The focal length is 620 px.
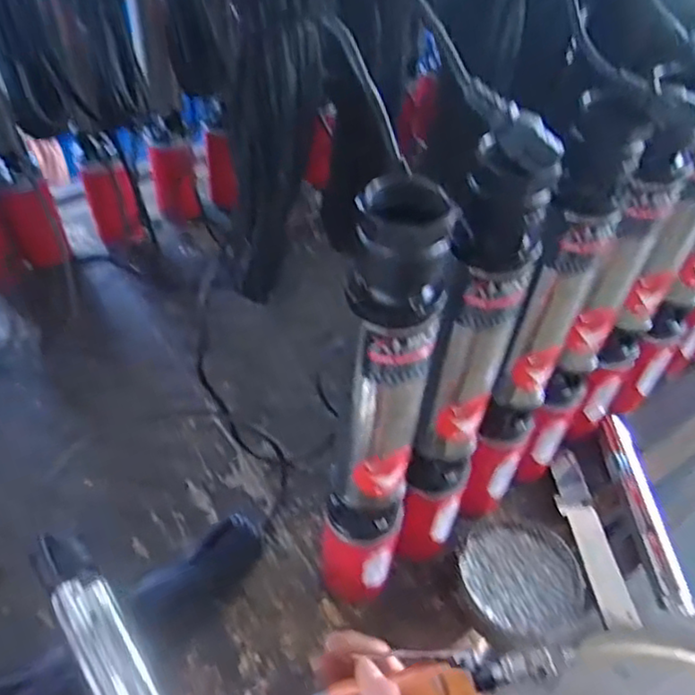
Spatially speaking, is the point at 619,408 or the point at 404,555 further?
the point at 619,408

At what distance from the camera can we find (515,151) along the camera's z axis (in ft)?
1.187

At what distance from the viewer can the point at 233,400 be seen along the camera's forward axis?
35.24 inches

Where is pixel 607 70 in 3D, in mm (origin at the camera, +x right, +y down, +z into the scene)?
(178, -190, 428)

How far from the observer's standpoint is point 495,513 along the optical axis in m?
0.790

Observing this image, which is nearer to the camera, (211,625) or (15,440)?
(211,625)

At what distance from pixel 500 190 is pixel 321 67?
0.143m

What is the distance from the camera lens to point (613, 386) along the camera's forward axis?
32.35 inches

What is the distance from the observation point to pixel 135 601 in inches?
26.15

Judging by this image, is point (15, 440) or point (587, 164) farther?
point (15, 440)

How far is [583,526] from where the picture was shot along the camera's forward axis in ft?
2.601

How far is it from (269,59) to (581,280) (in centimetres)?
31.4

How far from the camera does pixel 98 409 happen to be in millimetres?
856

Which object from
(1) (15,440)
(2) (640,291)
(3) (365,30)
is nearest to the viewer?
(3) (365,30)

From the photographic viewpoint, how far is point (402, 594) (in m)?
0.736

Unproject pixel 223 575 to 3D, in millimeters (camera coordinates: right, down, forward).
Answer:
(-140, 257, 703)

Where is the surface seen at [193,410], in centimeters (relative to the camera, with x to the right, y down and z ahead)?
(-21.7, 8.9, 87.6)

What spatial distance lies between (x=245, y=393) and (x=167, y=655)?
360 millimetres

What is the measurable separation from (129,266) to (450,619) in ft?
2.406

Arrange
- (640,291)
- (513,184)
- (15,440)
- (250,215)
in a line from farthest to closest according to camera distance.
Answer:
(15,440) > (640,291) > (250,215) > (513,184)

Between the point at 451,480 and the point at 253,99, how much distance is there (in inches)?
15.95

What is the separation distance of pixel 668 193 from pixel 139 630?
2.165ft

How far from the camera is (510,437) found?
0.683 m
